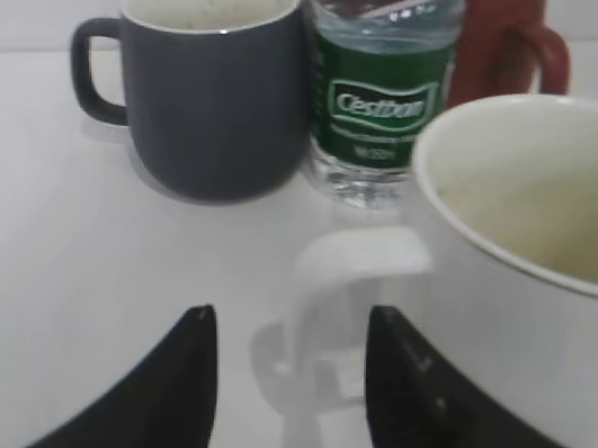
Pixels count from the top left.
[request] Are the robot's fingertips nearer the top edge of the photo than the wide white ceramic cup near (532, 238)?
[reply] No.
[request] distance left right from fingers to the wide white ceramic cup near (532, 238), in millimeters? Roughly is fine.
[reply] Right 83 mm.
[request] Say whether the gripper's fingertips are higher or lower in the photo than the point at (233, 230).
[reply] Lower.
